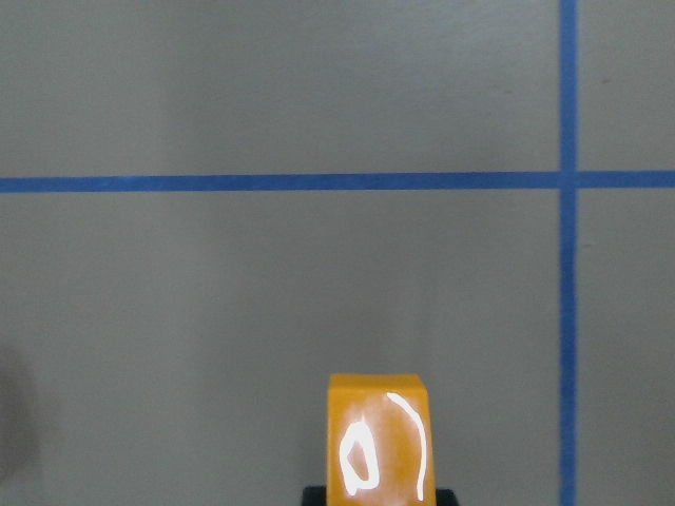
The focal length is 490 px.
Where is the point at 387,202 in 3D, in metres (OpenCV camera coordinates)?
(0.029, -0.029, 0.292)

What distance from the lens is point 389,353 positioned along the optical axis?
0.295 meters

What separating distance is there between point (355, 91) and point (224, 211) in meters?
0.109

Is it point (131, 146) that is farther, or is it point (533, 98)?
point (131, 146)

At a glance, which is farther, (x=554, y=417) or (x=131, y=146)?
(x=131, y=146)

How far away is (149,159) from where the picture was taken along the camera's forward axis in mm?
306

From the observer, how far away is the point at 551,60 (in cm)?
28.0

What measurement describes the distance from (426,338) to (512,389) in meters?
0.058

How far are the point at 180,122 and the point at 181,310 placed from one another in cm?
11.7

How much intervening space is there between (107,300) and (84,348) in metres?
0.035

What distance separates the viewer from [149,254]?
1.012 feet

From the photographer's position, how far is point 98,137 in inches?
12.15

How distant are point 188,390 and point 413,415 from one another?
0.201 meters

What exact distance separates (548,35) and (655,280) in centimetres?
15.3

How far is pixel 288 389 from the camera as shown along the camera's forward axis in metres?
0.302

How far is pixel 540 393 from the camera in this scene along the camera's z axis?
0.286 meters

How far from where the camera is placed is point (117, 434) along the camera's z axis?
313mm

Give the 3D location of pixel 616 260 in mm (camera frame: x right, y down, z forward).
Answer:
(159, 5, 279)

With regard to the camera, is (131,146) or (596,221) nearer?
(596,221)

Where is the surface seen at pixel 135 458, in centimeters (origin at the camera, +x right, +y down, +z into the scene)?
(-13.0, 13.3, 31.3)

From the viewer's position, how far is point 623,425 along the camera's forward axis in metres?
0.281
